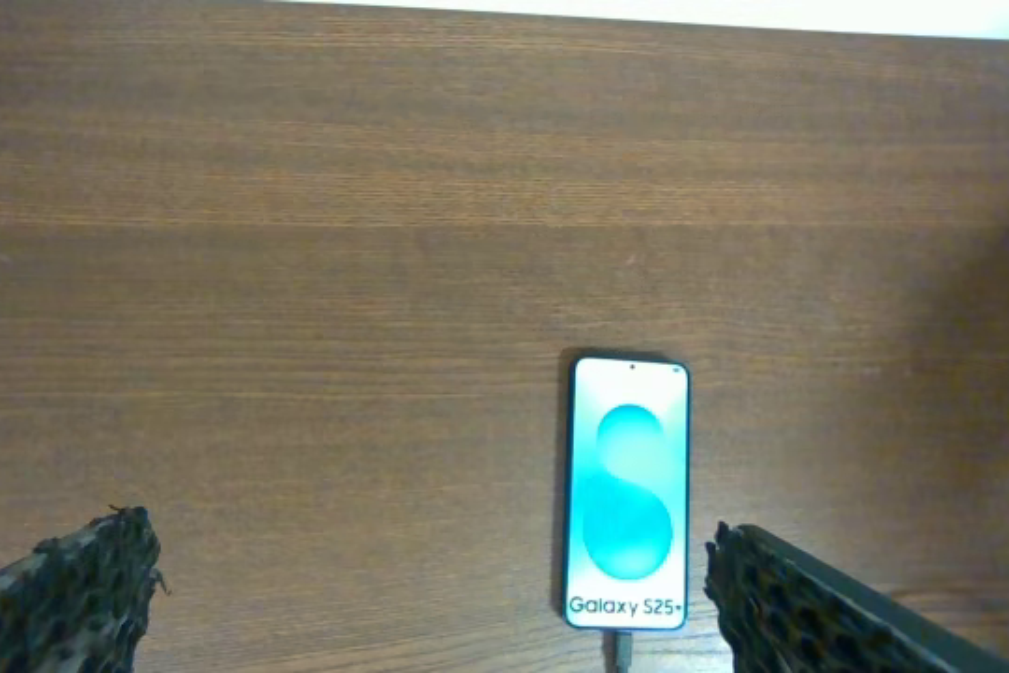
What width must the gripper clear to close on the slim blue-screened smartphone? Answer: It's about 2.9 inches across.
